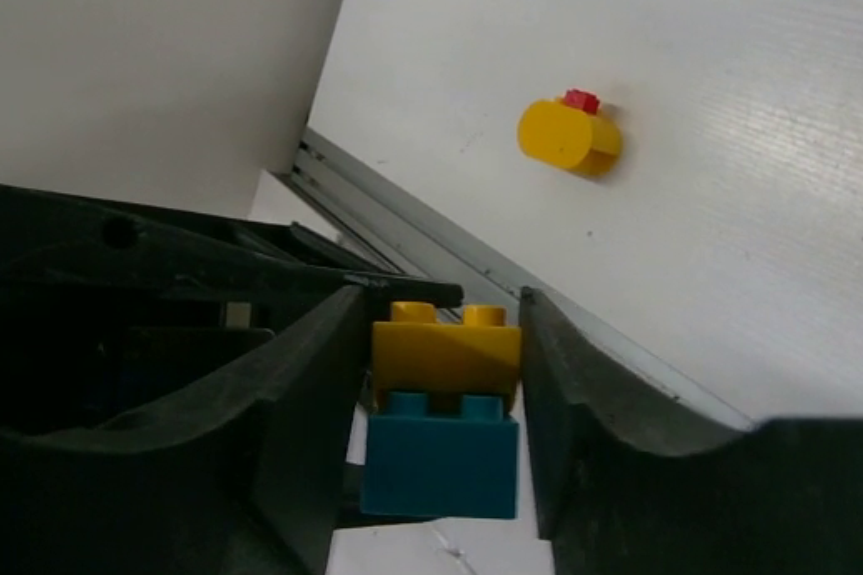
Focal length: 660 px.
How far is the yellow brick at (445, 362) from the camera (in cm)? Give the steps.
Actual size ≈ 1.8 cm
Edges: (444, 411), (446, 326)
Apparent size = √((446 - 444)² + (411 - 326)²) = 85 px
Distance = focal length × actual size / apparent size = 660 × 1.8 / 85 = 14.0 cm
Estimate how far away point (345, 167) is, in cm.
65.8
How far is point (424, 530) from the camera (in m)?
0.513
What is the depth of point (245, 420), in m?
0.076
